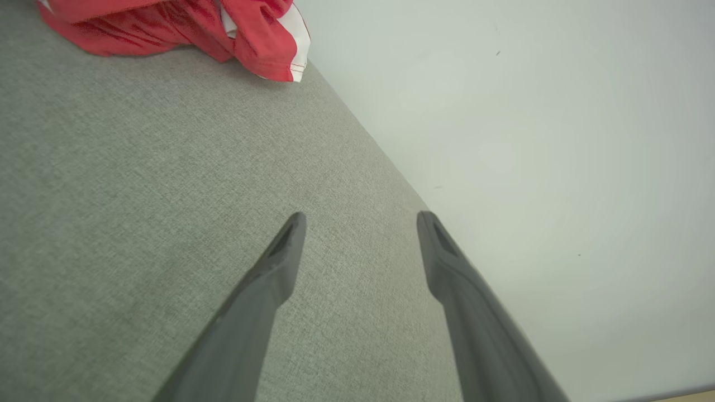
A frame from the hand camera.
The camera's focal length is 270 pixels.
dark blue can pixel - no dark blue can in view
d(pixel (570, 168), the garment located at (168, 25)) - 74.8 cm
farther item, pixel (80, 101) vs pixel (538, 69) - pixel (538, 69)
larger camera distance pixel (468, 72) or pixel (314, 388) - pixel (468, 72)
